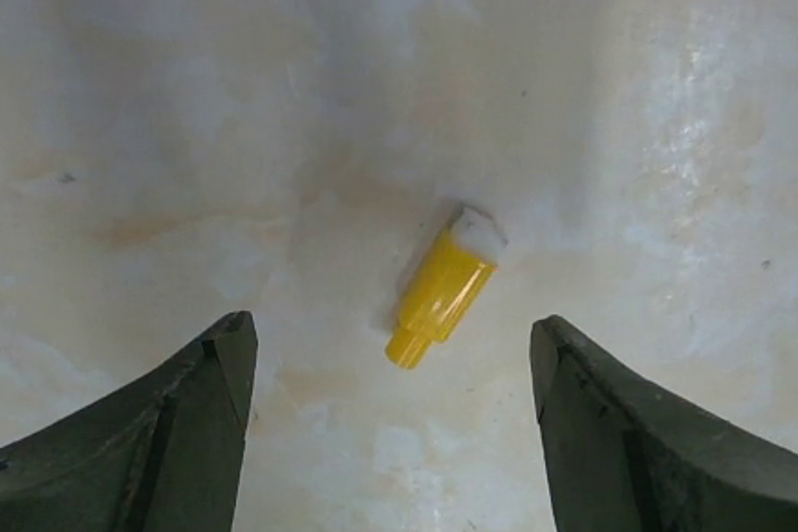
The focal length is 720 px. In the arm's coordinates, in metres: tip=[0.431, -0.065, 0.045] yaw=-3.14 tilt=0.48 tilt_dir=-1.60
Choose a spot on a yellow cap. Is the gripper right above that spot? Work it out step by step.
Yellow cap: pixel (409, 344)
Going straight down, the gripper lands at: (395, 279)
Offset right in the image ~ 0.003 m
Offset up in the image ~ -0.013 m
Image right, in the arm's axes = (cos(yaw), sin(yaw)) = (cos(-3.14), sin(-3.14)) = (-1.000, -0.002)
Image up, in the arm's axes = (-sin(yaw), cos(yaw)) = (0.002, -1.000)
Move = offset right * image right + offset up * image up = 0.003 * (-1.000, -0.002) + (-0.013) * (0.002, -1.000) = (-0.003, 0.013) m
Target = tip + move = (0.431, -0.065) + (-0.003, 0.013) = (0.428, -0.052) m
Distance to move = sqrt((-0.003)**2 + 0.013**2) = 0.013 m
Lined up (within 0.02 m)? 0.013 < 0.02, so yes
